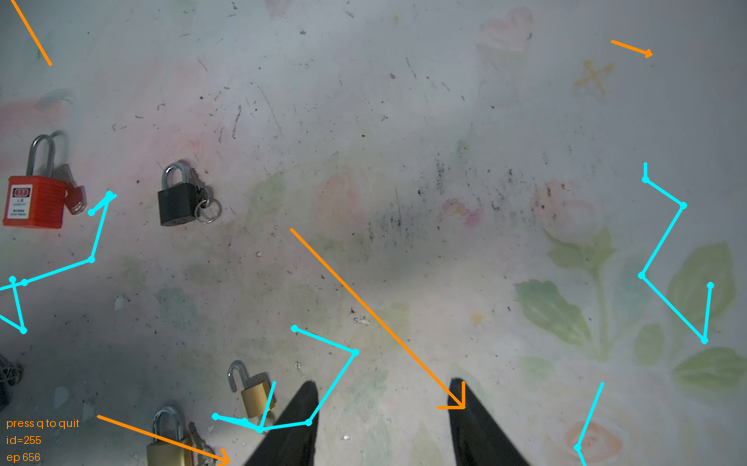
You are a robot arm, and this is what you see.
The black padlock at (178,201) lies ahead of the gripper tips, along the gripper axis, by 154 millimeters.
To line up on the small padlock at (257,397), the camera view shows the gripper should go down.
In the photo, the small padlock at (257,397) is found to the left of the gripper.
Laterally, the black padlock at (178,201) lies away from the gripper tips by 168 millimeters to the left.
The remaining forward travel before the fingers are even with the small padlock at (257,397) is 68 millimeters.
